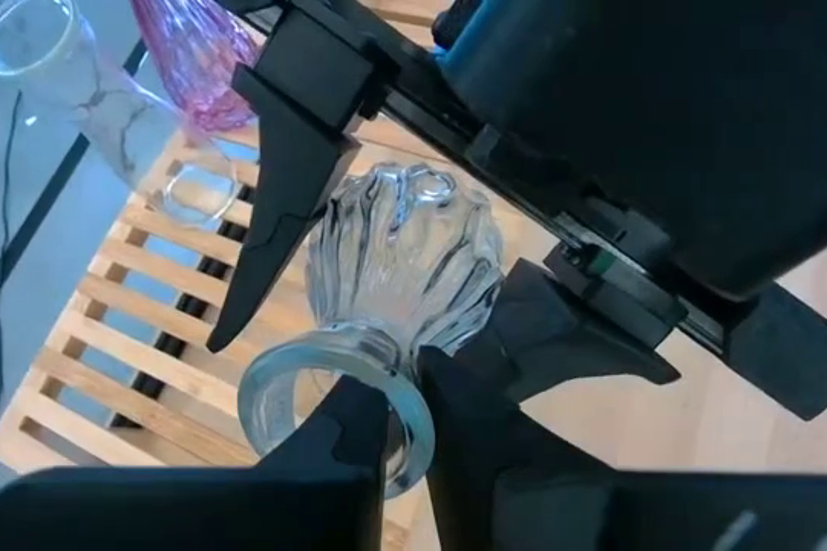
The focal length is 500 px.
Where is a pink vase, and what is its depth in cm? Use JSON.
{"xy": [196, 39], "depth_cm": 29.1}
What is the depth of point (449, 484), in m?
0.077
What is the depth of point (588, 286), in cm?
12.6
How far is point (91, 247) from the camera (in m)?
1.604
